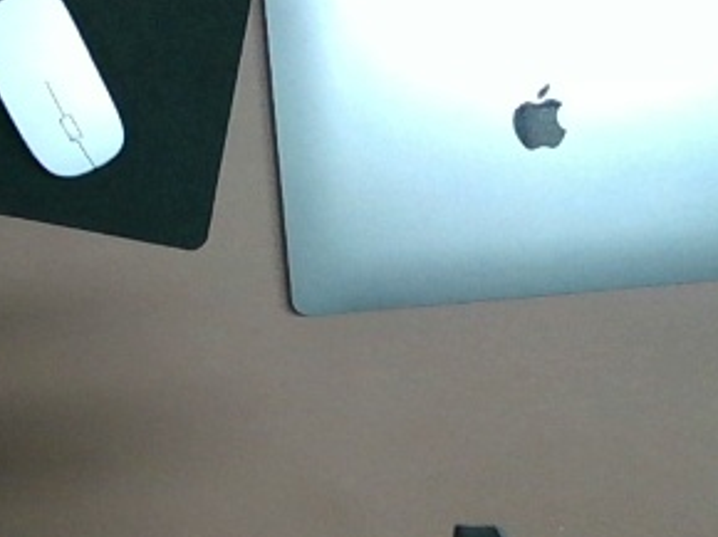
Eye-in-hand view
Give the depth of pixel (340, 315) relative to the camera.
58.7 centimeters

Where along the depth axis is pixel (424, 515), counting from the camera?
61.4 centimeters

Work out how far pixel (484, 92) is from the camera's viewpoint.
56.7 centimeters

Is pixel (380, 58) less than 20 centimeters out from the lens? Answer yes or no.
No

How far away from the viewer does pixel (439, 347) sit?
59.7 centimeters

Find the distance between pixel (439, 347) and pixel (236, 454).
14.0 centimeters

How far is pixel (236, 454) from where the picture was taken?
59.5 centimeters

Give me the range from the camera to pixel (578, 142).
57.7 centimeters

